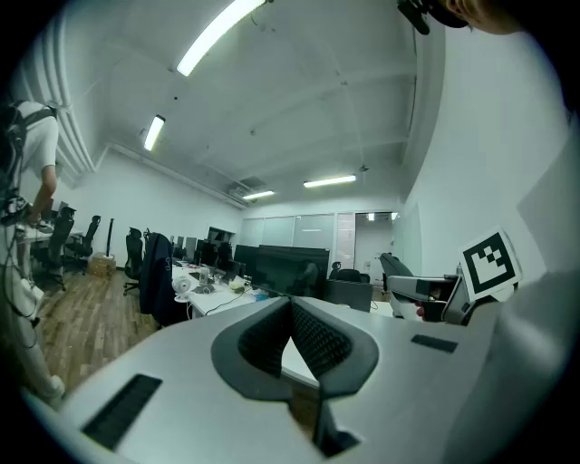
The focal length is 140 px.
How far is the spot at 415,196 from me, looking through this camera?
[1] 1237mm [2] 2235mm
2
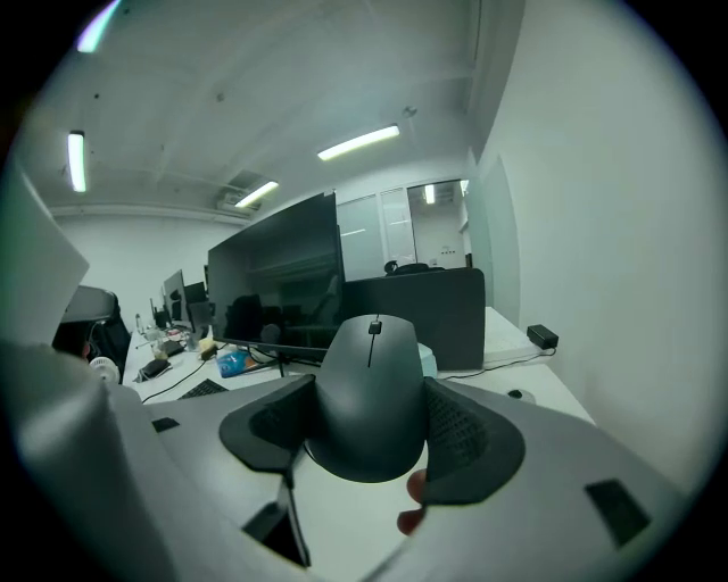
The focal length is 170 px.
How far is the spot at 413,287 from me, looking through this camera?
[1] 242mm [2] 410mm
2
